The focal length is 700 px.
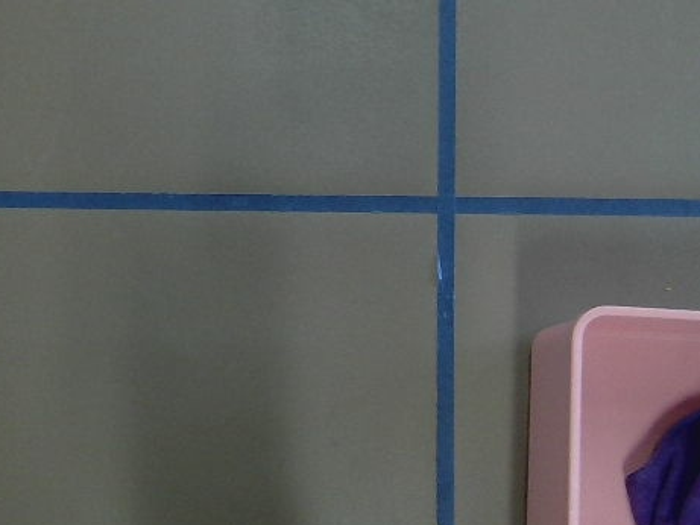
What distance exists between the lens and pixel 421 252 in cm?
41.2

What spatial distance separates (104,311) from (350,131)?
180mm

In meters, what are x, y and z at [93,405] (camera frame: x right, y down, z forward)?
(-0.150, 0.084, 0.404)

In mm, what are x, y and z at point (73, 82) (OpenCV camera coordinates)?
(-167, -109, 420)

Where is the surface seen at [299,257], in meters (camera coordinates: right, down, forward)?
(-0.030, -0.003, 0.412)

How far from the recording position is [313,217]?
41.4 centimetres

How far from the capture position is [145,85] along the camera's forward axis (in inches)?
16.55

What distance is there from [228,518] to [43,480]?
0.110 metres

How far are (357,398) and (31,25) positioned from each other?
299mm

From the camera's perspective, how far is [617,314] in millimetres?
309

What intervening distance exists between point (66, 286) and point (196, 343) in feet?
0.280

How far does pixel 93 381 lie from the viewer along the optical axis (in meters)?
0.405

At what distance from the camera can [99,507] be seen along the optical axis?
398 millimetres

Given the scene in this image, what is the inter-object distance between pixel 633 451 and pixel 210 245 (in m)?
0.269

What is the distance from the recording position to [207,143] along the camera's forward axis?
41.7cm

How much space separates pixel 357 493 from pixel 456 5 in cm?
29.3

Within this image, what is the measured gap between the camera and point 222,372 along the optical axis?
40.6cm

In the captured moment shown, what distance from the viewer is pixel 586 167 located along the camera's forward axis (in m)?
0.417
